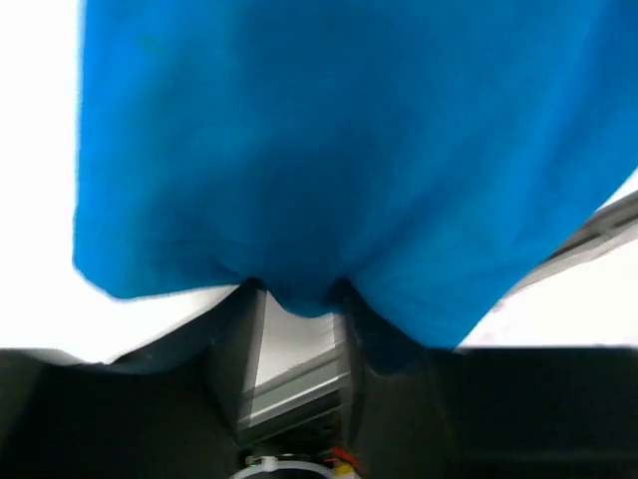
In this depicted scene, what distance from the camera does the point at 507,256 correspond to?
0.466 feet

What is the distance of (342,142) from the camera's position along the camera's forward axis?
0.367 ft

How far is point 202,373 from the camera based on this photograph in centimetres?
7.9

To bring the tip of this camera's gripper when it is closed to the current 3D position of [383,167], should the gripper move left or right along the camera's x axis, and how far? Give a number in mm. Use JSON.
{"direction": "right", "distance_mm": 27}

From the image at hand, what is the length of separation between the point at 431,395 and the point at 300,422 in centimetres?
19.7

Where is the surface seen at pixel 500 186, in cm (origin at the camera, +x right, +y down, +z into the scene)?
(6.0, -1.8, 12.3)

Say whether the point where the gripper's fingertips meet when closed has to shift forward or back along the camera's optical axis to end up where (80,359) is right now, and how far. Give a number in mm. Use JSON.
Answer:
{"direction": "forward", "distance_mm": 25}

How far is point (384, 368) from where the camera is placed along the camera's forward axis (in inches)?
2.55

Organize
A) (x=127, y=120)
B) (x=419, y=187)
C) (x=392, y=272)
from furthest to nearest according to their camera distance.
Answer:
(x=392, y=272) → (x=419, y=187) → (x=127, y=120)

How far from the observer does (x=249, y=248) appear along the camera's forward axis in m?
0.131

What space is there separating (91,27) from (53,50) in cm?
1.5

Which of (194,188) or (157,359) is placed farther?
(194,188)

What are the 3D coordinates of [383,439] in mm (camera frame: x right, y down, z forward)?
(12, 31, 62)

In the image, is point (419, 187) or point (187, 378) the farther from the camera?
point (419, 187)

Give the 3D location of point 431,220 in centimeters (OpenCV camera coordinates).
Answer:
(4.0, -0.8, 13.1)

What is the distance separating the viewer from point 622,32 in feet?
0.331

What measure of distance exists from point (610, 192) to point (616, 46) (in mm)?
48

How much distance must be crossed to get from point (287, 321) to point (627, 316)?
155 mm

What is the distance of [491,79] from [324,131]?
0.154ft

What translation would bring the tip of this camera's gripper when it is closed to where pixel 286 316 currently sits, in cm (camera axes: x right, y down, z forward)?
(-0.5, 1.5, 2.0)

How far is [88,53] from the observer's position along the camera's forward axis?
92 millimetres

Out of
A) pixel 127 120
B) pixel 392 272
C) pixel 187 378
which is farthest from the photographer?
pixel 392 272

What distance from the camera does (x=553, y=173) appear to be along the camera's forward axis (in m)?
0.124

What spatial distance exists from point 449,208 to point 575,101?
0.150 feet

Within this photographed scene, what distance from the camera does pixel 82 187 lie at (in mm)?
111

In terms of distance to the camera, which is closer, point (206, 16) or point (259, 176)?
point (206, 16)

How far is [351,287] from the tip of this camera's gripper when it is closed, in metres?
0.026
